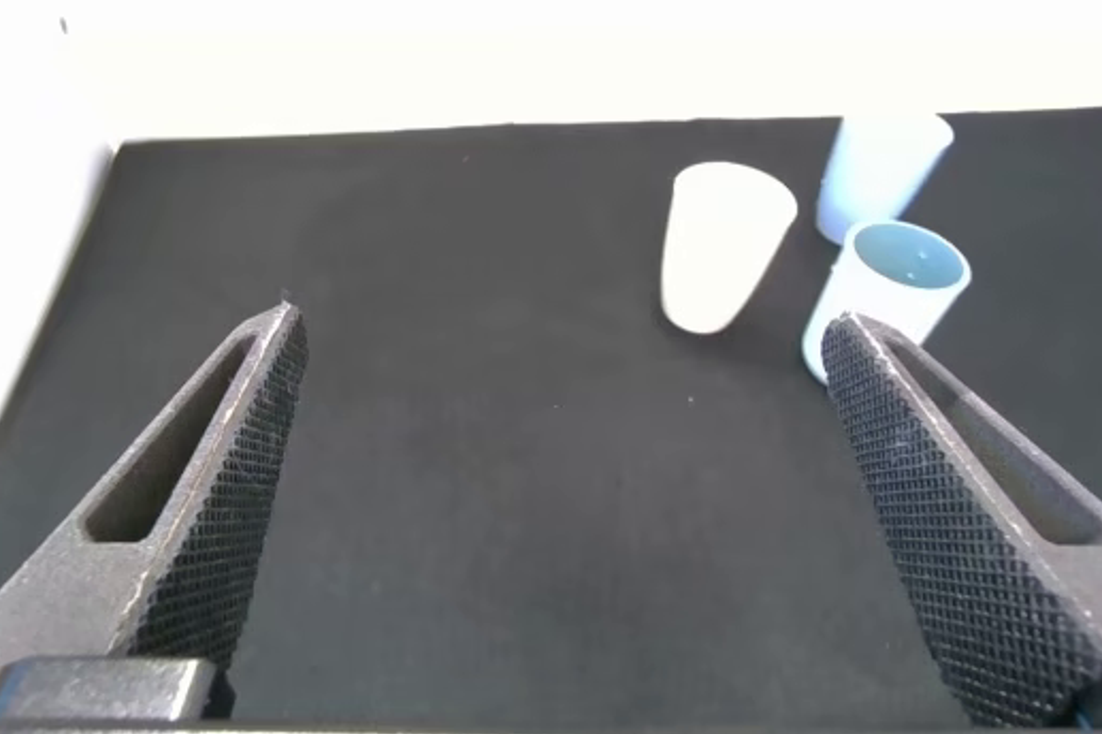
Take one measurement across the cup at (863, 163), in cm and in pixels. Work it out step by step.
Real span: about 7.4 cm
Edges: (834, 144), (914, 198)
Apparent span = sqrt((914 - 834)^2 + (198 - 144)^2) = 97 px
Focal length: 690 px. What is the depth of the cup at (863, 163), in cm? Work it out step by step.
Depth = focal length * real span / apparent span = 690 * 7.4 / 97 = 52.6 cm
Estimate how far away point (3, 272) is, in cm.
47.2
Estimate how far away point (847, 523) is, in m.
0.391
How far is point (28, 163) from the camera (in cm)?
51.4
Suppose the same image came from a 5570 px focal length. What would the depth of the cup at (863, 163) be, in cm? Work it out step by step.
Depth = focal length * real span / apparent span = 5570 * 7.4 / 97 = 424.9 cm
